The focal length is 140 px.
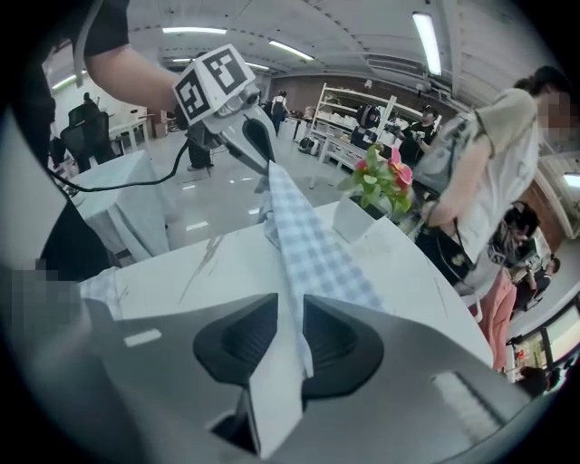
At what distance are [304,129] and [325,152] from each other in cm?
320.6

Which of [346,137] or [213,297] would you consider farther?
[346,137]

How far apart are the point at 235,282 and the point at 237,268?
0.056 feet

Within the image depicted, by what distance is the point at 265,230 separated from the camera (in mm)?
199

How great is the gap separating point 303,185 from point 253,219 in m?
1.080

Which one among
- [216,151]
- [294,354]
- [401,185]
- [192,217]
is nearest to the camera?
[294,354]

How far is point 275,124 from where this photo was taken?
392.5 cm

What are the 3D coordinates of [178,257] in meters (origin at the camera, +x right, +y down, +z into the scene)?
(-0.140, 0.037, 0.136)

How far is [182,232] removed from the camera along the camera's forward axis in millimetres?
970

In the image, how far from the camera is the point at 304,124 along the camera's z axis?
3.852 meters

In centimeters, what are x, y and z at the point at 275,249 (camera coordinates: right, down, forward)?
(-2.4, 3.0, 18.3)

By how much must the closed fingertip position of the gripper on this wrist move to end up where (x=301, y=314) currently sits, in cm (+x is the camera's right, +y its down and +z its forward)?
(1.5, 3.8, 2.4)

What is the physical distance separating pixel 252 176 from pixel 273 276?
1.971m

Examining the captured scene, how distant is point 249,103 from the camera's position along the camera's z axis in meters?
0.152

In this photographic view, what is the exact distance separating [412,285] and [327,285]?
182mm

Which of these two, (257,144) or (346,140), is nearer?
(257,144)

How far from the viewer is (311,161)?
2.968 meters

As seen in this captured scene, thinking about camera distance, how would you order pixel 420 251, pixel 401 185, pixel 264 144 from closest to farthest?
pixel 401 185 < pixel 264 144 < pixel 420 251

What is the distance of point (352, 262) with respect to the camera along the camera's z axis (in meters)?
0.199

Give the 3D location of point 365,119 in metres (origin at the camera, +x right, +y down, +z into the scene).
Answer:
(0.723, -1.092, 1.056)

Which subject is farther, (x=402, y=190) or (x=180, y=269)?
(x=402, y=190)

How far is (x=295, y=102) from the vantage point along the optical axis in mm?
4067

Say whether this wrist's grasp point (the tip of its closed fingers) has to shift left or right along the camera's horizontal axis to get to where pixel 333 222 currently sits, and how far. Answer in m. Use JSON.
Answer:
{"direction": "right", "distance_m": 0.079}

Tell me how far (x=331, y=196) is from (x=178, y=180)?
7.138 ft

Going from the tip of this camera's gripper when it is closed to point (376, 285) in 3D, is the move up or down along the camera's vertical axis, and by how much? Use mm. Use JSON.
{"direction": "down", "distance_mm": 35}

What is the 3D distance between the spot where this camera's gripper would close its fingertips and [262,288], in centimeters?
4.8

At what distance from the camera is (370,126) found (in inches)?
43.15
